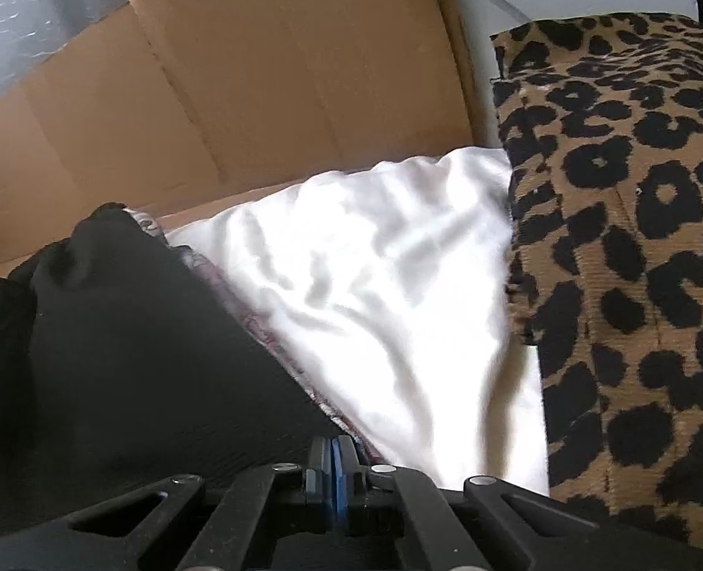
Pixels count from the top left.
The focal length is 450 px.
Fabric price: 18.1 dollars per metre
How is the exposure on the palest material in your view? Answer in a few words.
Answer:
Very bright, partly overexposed
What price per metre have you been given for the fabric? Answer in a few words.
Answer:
18.1 dollars per metre
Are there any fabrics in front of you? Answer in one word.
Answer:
Yes
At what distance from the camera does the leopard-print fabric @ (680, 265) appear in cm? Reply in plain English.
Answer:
Roughly 9.7 cm.
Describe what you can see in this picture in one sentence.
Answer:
My black gripper is above a pile of fabrics, with a black one on the left, a shiny white one in the middle and a leopard-print one on the right, in front of brown cardboard.
